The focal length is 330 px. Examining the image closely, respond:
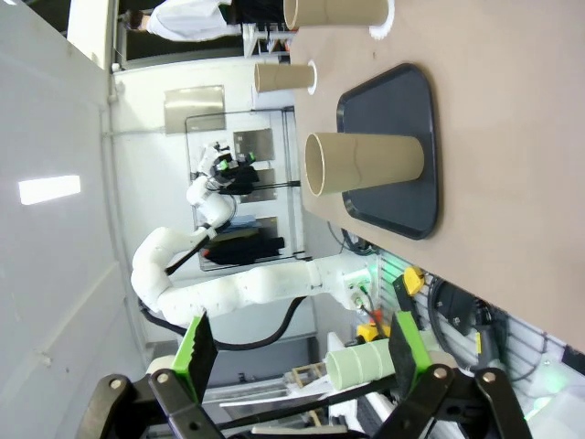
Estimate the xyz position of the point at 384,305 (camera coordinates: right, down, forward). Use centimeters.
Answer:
(26.4, 22.5, 92.9)

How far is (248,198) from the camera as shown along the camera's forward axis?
414.5 cm

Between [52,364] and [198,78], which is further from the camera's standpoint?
[198,78]

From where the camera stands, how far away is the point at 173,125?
3976mm

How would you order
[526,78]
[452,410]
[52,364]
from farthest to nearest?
1. [52,364]
2. [526,78]
3. [452,410]

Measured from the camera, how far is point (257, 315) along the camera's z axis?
4411 millimetres

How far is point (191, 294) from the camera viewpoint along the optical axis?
90.1cm

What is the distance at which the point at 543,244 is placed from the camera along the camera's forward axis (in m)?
0.262

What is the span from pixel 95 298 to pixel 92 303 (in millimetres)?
90

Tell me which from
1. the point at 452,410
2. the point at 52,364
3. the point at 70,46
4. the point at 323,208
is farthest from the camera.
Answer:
the point at 70,46

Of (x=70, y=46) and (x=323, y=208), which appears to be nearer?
(x=323, y=208)

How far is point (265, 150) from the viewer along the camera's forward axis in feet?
13.727

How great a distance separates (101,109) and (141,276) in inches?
147.28

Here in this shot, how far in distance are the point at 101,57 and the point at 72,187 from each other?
197.5 cm

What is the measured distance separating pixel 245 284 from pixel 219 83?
384.5 cm

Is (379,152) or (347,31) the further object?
(347,31)

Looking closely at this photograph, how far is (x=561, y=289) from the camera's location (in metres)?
0.240

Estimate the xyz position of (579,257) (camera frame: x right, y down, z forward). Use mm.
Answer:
(257, 26, 218)

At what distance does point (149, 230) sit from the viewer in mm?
4072

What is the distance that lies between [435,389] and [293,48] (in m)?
1.127

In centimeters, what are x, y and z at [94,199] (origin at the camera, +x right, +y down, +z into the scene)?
(-229.6, -32.6, 333.3)

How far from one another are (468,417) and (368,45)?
0.606 metres

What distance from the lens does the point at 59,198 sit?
2491 mm
